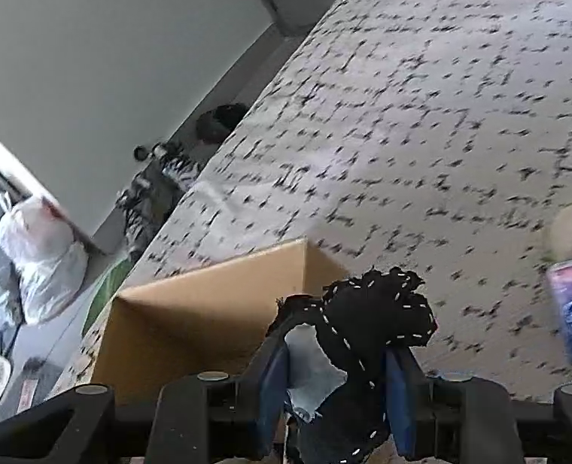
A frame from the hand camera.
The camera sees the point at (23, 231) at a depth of 131 centimeters.
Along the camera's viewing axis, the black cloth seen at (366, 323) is 14 centimeters out.
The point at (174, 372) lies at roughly 37 centimeters from the camera.
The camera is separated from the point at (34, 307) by 139 centimeters.
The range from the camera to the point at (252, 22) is 169 centimeters.
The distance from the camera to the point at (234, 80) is 165 centimeters.
